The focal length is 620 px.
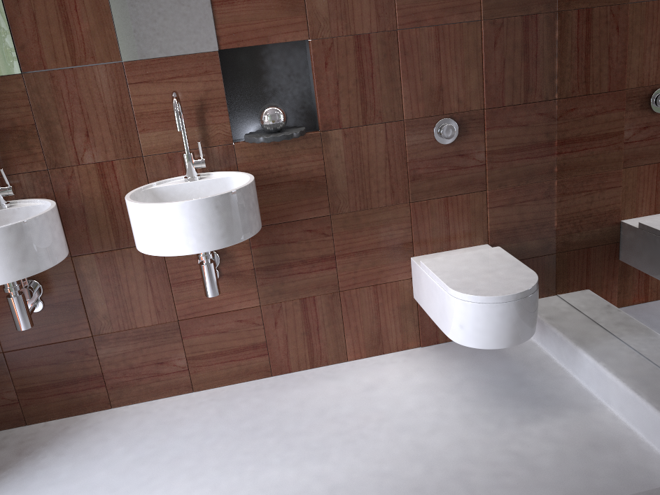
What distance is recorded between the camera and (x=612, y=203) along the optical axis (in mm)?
2138

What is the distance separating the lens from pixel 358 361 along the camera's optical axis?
8.41ft

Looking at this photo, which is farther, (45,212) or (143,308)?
(143,308)

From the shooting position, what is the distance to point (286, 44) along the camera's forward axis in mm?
2260

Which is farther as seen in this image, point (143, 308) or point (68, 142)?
point (143, 308)

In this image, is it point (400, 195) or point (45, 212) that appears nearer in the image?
point (45, 212)

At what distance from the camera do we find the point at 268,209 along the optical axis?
2.31 metres

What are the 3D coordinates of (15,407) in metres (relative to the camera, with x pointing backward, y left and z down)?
(-2.36, 1.19, 0.61)

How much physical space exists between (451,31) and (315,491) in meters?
1.63

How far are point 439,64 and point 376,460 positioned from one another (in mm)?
1400

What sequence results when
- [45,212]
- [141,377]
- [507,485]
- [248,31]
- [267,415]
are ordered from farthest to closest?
[141,377] → [267,415] → [248,31] → [45,212] → [507,485]

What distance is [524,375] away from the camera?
91.3 inches

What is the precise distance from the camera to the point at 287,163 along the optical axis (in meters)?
2.27

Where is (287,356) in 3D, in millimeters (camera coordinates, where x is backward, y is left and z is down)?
(-2508, 172, 443)

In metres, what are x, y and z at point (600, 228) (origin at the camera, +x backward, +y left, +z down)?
(-2.23, -0.98, -0.07)

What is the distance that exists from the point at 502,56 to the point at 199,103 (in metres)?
1.11

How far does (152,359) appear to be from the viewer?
241 cm

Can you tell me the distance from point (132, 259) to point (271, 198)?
55 cm

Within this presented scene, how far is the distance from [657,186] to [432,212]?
2.66 ft

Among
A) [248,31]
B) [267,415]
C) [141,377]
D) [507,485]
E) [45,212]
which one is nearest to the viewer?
[507,485]

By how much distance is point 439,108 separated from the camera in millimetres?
2312

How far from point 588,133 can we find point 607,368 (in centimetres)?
83

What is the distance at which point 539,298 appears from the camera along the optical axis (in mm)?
2634
